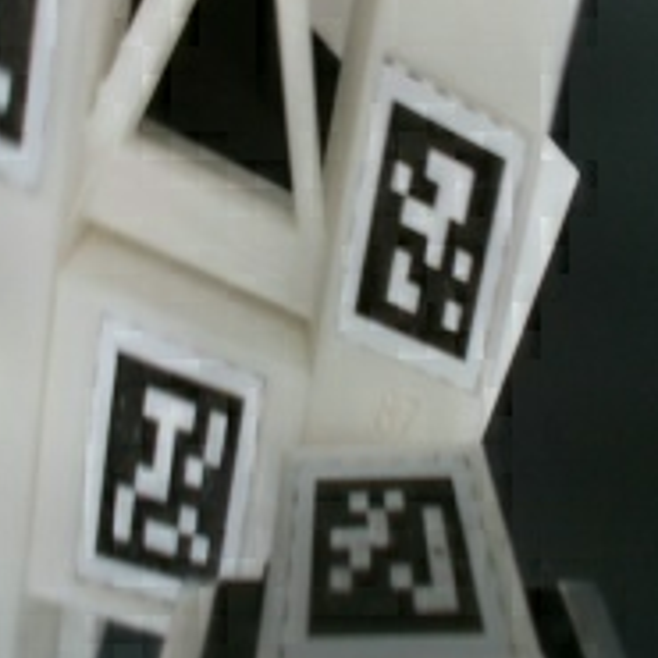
Guess how far pixel 119,69 is from the lens. [m] 0.093 m
What is the true 3D distance from pixel 460,403 to pixel 119,69, in m? 0.065 m
Pixel 257,460 vs pixel 627,243: is the first one nearer the camera? yes
Find the depth of pixel 62,361. [m] 0.090 m
Which of pixel 613,304 and pixel 19,304 is the camera farther from? pixel 613,304
Need depth of pixel 460,403 from the camera. [m] 0.098 m
